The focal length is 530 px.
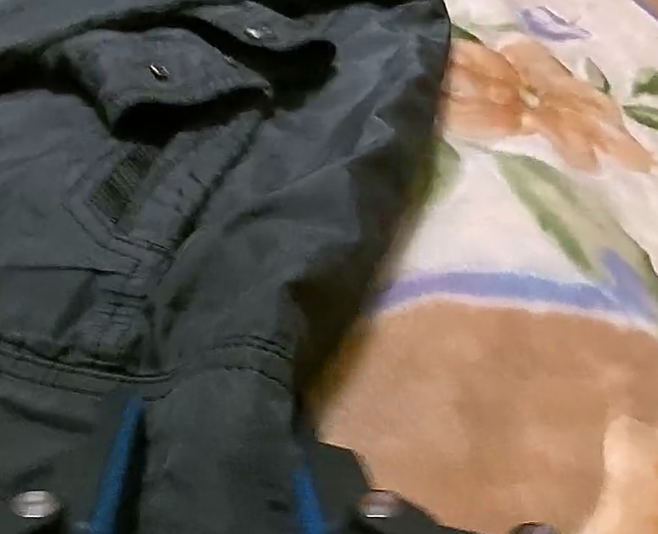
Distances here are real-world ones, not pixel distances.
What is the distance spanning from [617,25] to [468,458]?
1.320 ft

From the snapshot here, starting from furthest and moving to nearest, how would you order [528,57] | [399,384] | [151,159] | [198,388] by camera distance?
[528,57] → [151,159] → [399,384] → [198,388]

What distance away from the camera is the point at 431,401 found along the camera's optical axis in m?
0.14

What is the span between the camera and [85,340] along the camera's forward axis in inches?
5.25

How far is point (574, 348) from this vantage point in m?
0.15

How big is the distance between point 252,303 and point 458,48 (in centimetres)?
23.7

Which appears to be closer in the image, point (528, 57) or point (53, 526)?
point (53, 526)

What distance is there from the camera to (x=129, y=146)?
18.8 centimetres

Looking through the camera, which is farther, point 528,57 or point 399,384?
point 528,57

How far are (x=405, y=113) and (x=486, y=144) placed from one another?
40 mm

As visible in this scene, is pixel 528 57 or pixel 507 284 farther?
pixel 528 57

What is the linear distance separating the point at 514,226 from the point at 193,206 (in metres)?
0.11

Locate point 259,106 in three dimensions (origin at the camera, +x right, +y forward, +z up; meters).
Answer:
(-0.025, 0.214, 0.063)

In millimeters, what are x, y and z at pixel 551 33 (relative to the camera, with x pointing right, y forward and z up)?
(164, 348, 160)

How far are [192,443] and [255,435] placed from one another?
1.2cm

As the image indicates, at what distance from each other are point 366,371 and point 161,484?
6.5 centimetres

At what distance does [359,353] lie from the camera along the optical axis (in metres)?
0.15

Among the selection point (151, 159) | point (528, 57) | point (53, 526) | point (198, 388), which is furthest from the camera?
point (528, 57)

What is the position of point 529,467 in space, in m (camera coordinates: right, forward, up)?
(0.052, 0.128, -0.048)

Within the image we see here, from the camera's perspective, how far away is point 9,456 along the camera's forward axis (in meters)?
0.11

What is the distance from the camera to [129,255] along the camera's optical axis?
152 millimetres

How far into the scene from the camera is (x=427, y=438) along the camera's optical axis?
0.13 metres

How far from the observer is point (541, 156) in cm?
22.4
